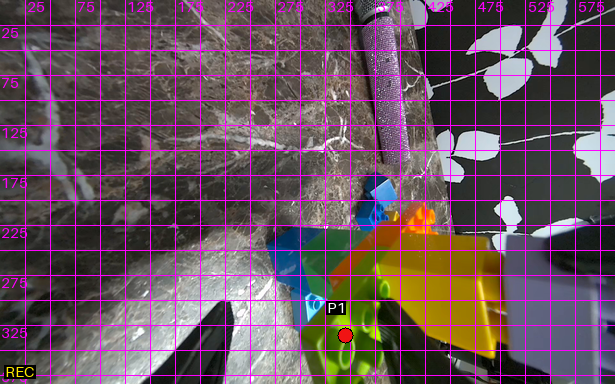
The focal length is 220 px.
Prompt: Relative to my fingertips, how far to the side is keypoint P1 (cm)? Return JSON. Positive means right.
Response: {"right_cm": 1.5}

